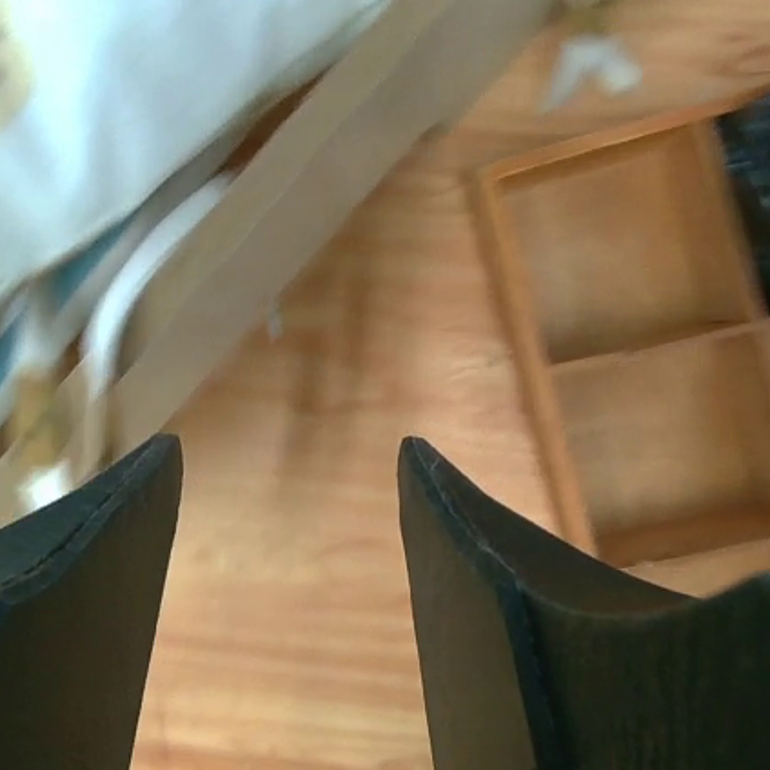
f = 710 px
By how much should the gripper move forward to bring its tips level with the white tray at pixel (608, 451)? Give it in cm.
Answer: not found
